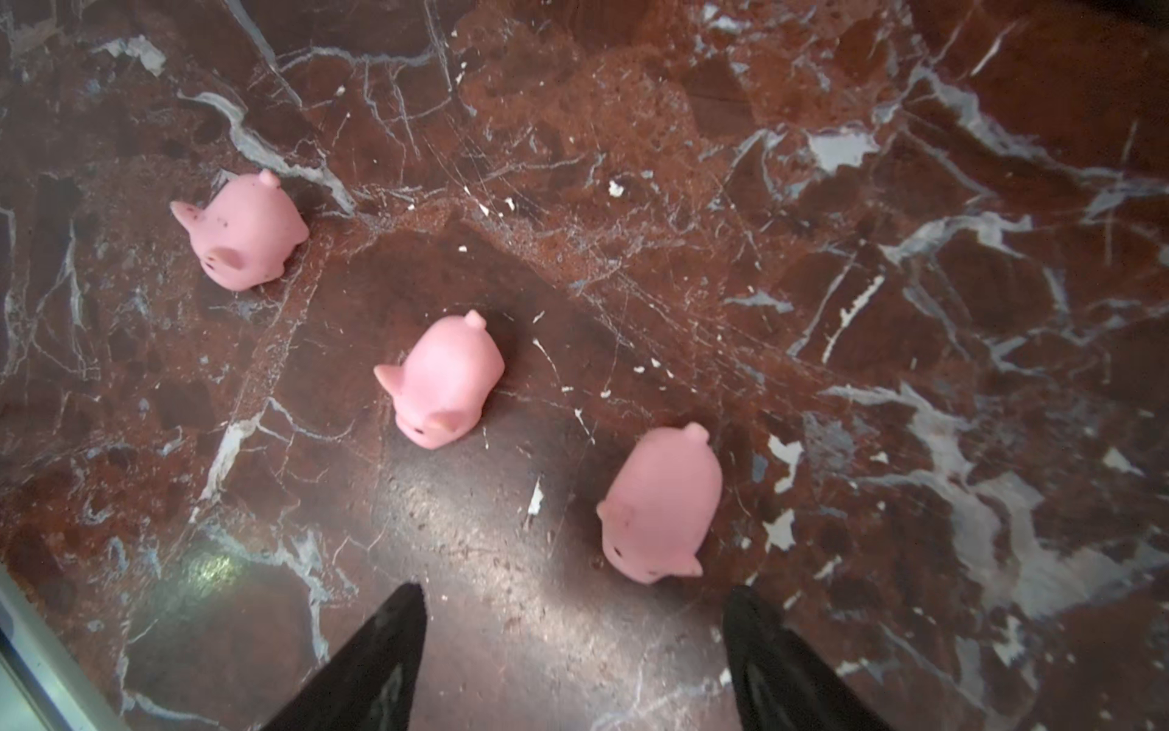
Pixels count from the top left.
- the pink pig located at (655, 511), width
I need it in centimeters.
- 3.7 centimeters
- I'd like to know the width of the small pig toy located at (440, 387). I need it in centimeters.
- 4.1 centimeters
- What is the Euclidean distance between the small pig toy located at (440, 387) and the pink pig located at (655, 511), in centimeters?
- 7.8 centimeters
